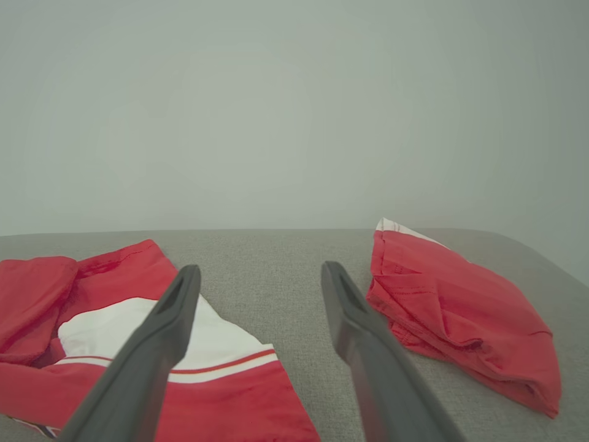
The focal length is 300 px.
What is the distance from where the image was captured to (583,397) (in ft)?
0.83

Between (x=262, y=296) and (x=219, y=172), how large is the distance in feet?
1.32

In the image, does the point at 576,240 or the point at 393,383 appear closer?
the point at 393,383

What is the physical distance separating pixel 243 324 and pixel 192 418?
5.28 inches

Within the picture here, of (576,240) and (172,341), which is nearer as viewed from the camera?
(172,341)

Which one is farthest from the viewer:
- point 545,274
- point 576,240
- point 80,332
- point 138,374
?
point 576,240

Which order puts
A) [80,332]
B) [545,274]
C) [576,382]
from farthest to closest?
1. [545,274]
2. [576,382]
3. [80,332]

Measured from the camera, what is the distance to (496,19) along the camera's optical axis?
585 millimetres

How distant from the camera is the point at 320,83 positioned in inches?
24.15

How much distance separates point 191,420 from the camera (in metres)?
0.17

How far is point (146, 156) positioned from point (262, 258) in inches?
16.42

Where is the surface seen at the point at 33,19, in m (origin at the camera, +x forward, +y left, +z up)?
(0.562, 0.525, 0.410)

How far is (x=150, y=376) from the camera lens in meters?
0.06

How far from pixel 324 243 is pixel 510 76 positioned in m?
0.47

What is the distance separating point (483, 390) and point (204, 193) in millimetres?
602

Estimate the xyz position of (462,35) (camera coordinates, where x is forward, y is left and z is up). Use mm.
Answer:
(592, -296, 327)

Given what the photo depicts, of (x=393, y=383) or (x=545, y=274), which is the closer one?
(x=393, y=383)

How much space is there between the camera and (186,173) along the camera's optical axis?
67.0cm

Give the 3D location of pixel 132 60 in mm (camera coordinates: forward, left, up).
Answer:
(594, 326, 324)

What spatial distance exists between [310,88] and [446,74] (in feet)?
0.82

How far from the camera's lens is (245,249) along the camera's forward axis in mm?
453

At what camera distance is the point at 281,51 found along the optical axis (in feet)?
1.95

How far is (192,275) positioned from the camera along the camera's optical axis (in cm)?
9.5
